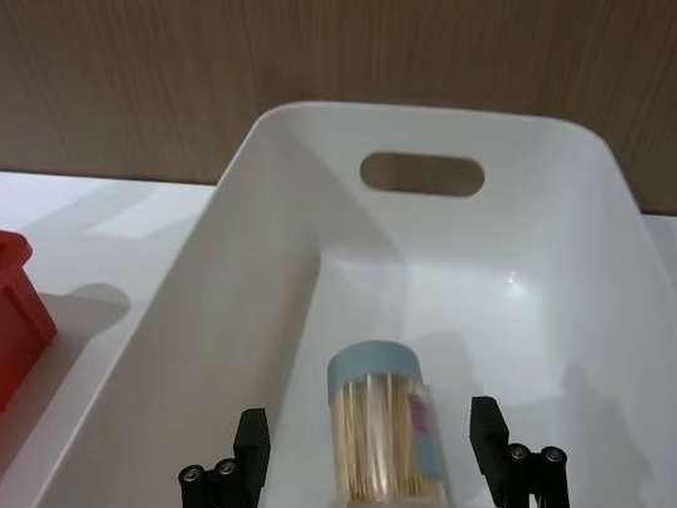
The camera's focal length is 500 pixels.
What depth does the camera see the spot at pixel (9, 309) at?
(a) 56 cm
(b) 28 cm
(c) 40 cm
(b)

Is the spot at pixel (111, 373) less than 25 cm away from where the picture was taken?
(a) No
(b) Yes
(b)

I'm checking: the spot at pixel (659, 424) further than 40 cm from the camera?
(a) Yes
(b) No
(b)

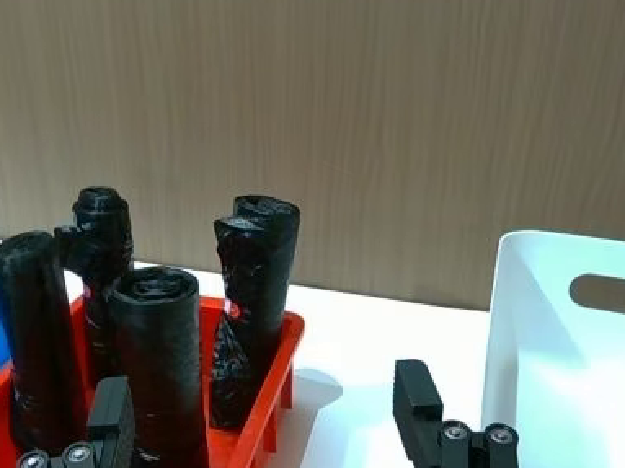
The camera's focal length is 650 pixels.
What depth does the camera see the spot at pixel (407, 191) at?
(a) 60 cm
(b) 572 cm
(c) 127 cm
(d) 270 cm
(a)

Is the spot at pixel (229, 131) less than 31 cm away from where the picture was taken?
(a) No
(b) Yes
(a)

I'm checking: the spot at pixel (10, 455) further than 20 cm from the camera?
(a) Yes
(b) No
(a)

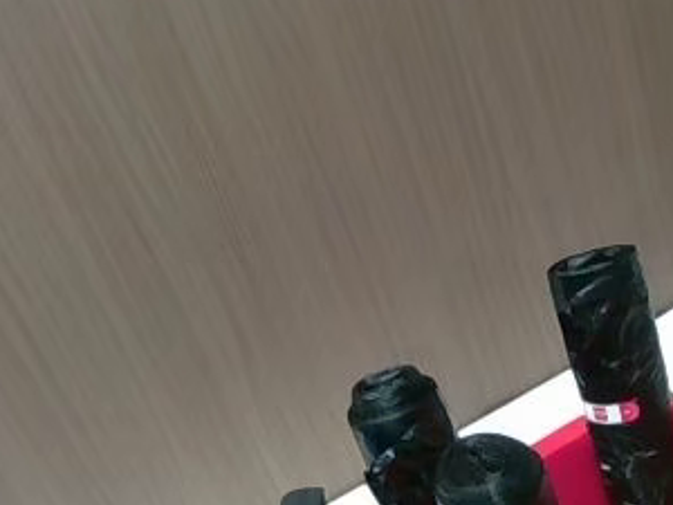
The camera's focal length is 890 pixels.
What depth does the camera see the spot at pixel (339, 270) at?
(a) 34 cm
(b) 58 cm
(c) 101 cm
(d) 173 cm
(b)

Is the spot at pixel (640, 12) less than 48 cm away from where the picture was taken?
(a) No
(b) Yes
(a)

I'm checking: the spot at pixel (209, 102) further than 26 cm from the camera?
(a) Yes
(b) No
(a)

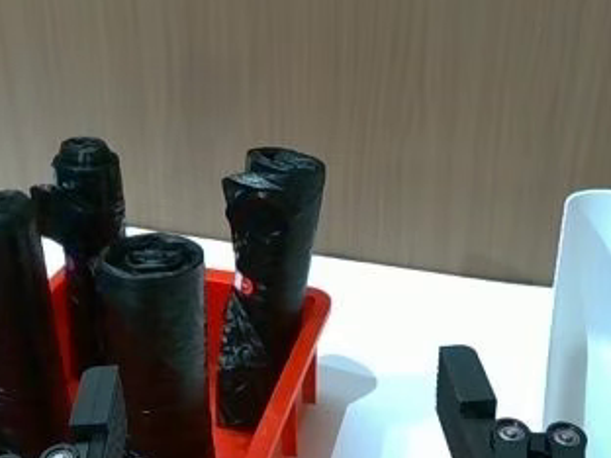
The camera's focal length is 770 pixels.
What depth does the camera see the spot at pixel (267, 365) at?
(a) 25 cm
(b) 46 cm
(b)

Is the spot at pixel (28, 8) less than 30 cm away from where the picture was taken?
(a) No
(b) Yes
(a)

I'm checking: the spot at pixel (224, 441) further than 21 cm from the camera?
(a) No
(b) Yes
(b)

